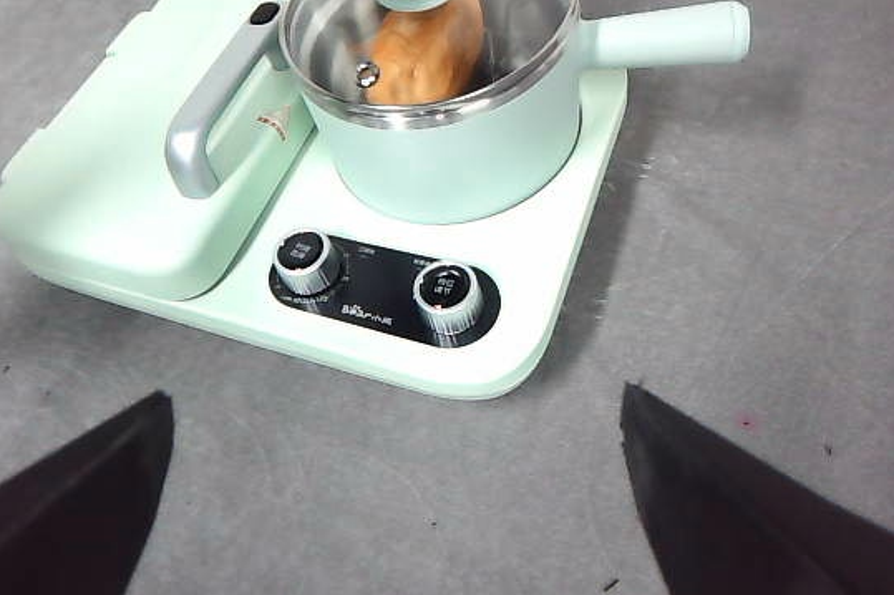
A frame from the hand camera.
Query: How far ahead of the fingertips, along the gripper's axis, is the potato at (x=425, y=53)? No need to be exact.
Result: Around 12 inches
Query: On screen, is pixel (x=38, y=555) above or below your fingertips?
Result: Below
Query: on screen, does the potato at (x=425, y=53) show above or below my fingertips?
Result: Above
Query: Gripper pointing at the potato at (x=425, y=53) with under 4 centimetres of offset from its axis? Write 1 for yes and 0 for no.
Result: 1
